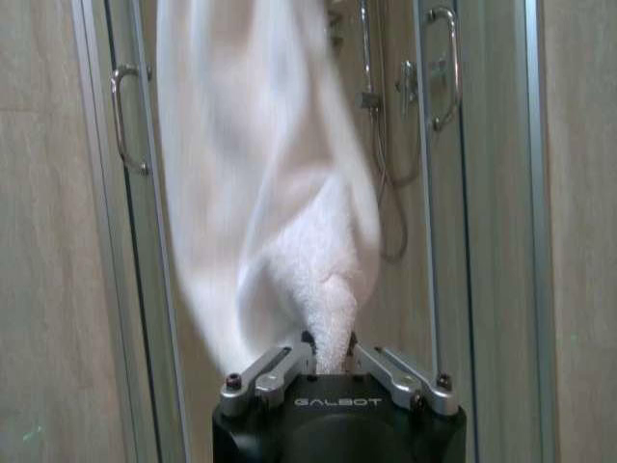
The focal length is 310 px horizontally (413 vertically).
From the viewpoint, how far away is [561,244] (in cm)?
78.0

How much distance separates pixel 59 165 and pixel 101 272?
0.252 meters

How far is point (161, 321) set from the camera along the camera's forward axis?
644mm

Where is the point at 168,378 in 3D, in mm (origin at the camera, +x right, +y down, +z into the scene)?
(-299, 219, 646)

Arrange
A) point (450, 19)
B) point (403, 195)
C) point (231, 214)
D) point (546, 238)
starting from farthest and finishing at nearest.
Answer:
point (403, 195), point (546, 238), point (450, 19), point (231, 214)

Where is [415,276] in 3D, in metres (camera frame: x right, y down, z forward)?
(0.363, 0.103, 1.110)

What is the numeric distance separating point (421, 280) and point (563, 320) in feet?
1.303

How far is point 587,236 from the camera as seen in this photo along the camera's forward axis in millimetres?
740

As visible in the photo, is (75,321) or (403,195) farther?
(403,195)

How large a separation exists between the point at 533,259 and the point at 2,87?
56.27 inches

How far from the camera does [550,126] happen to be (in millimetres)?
771

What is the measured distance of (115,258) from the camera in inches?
36.51

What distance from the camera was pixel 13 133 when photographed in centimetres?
82.3

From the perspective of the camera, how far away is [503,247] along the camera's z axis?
0.876 meters

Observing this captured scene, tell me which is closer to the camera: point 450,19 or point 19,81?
point 450,19

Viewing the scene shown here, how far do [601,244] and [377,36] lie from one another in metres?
0.819

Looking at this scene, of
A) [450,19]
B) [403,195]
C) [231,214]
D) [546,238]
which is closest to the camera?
[231,214]

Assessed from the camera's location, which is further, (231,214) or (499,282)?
(499,282)

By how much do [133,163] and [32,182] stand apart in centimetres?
46.6

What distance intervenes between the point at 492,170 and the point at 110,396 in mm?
1233

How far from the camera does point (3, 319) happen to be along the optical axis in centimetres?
80.9

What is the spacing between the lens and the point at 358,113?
1.240m

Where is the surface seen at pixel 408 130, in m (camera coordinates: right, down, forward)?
(0.332, -0.278, 1.087)
